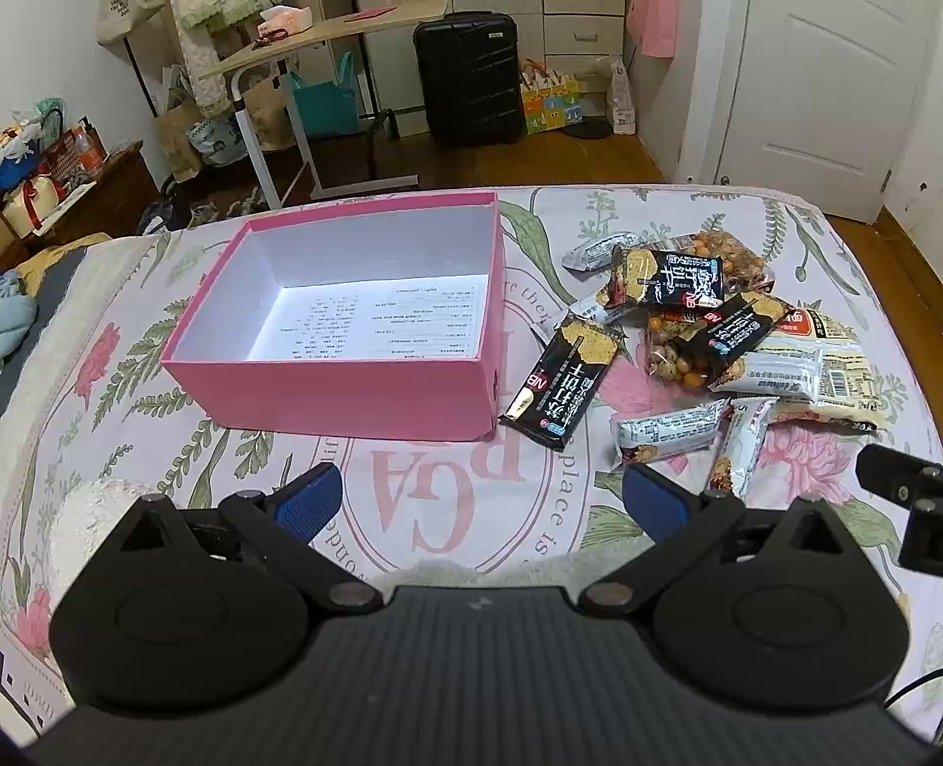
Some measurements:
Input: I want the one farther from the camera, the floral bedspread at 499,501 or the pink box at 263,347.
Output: Farther: the pink box
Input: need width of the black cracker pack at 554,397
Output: 2.2 in
